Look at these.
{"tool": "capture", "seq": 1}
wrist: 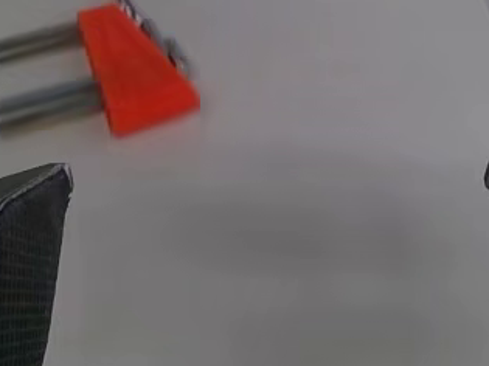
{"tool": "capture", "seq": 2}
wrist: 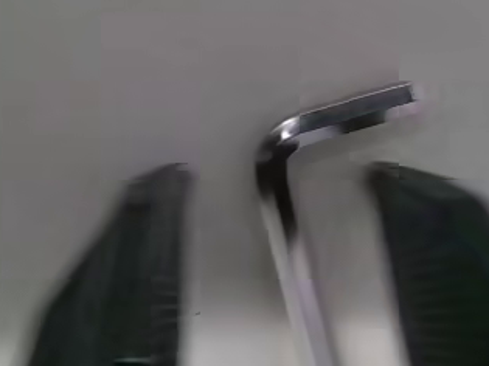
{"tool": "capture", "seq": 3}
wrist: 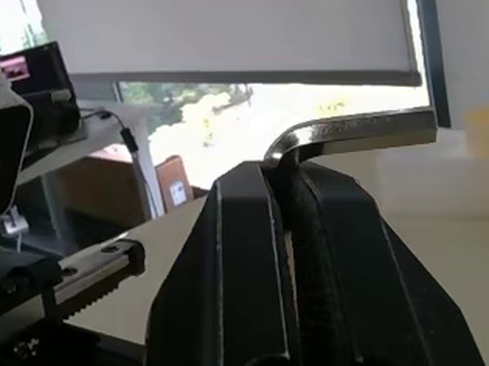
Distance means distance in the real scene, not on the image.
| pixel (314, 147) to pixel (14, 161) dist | 4 inches. |
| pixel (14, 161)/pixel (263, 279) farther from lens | Pixel (14, 161). |
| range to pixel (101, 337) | 7 inches. |
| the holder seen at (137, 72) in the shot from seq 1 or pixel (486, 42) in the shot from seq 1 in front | The holder seen at (137, 72) in the shot from seq 1. |
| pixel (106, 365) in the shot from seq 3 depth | 6 inches. |
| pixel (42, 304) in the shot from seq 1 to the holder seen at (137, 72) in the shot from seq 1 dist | 5 inches. |
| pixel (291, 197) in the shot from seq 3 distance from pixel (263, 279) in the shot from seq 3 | 1 inch. |
